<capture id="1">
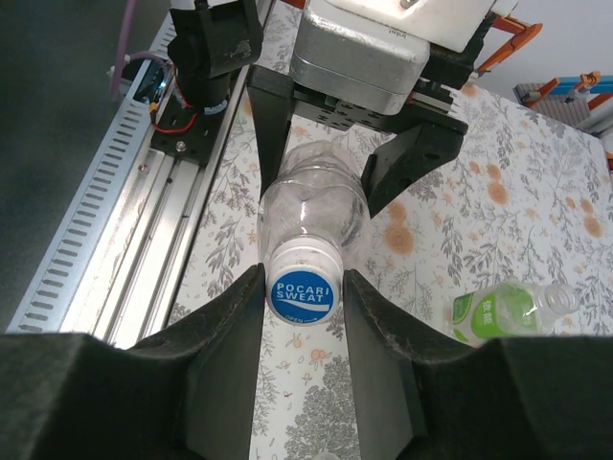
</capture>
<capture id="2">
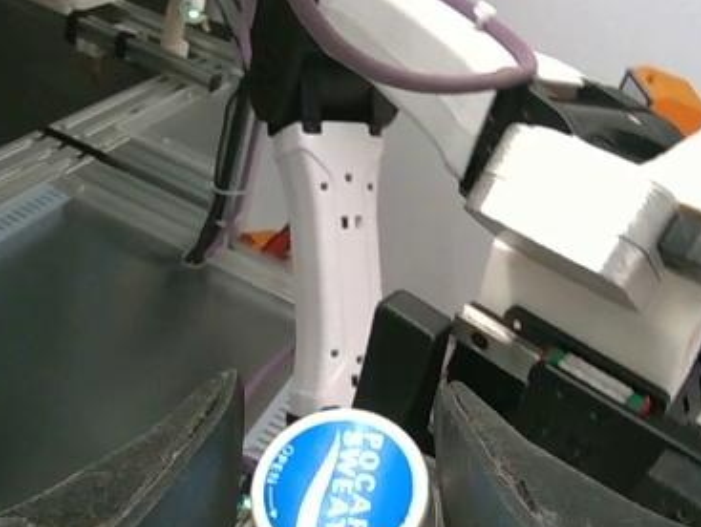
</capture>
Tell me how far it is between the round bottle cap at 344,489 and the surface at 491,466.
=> 29 millimeters
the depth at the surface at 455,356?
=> 226 millimeters
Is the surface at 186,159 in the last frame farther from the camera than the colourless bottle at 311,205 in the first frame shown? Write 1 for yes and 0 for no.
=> 1
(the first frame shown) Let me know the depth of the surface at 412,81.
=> 122 millimeters
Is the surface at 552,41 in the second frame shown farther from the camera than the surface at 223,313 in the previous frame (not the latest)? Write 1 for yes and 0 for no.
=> 1
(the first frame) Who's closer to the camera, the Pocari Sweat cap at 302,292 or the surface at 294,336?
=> the Pocari Sweat cap at 302,292
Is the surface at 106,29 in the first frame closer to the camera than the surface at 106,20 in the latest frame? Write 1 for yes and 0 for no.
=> 1
